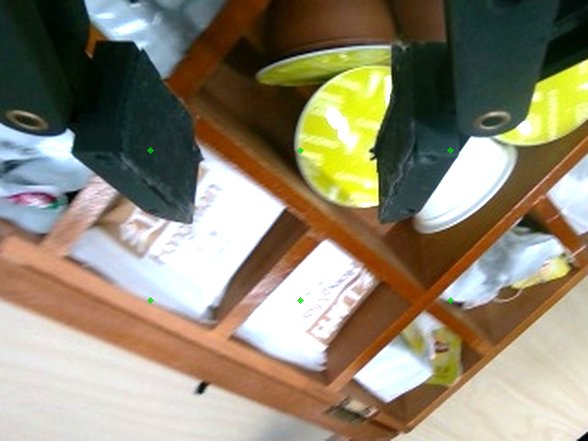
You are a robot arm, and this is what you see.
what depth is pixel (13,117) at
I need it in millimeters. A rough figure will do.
Around 64 millimetres
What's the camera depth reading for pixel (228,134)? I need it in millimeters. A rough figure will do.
Around 122 millimetres
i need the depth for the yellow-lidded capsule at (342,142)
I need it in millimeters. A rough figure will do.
Around 142 millimetres
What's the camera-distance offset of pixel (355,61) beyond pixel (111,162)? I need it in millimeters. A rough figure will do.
Around 54 millimetres
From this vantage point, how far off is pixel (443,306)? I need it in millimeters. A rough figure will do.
Around 175 millimetres
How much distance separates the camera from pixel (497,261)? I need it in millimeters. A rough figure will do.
Around 174 millimetres
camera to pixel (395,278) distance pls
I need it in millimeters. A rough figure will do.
Around 159 millimetres
